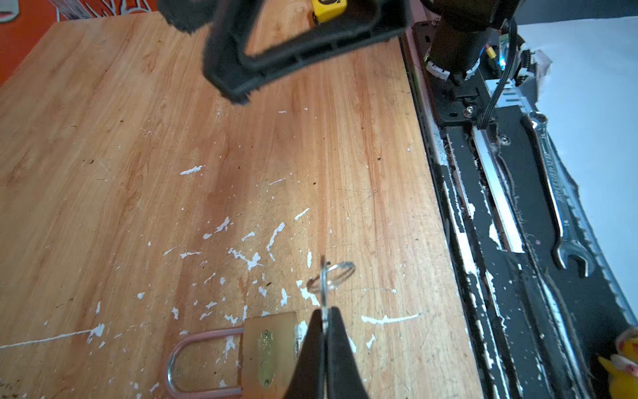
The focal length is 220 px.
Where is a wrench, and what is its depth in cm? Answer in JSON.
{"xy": [568, 247], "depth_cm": 20.6}
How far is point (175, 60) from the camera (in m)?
0.390
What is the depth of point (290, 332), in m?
0.190
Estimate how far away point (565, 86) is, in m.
0.291
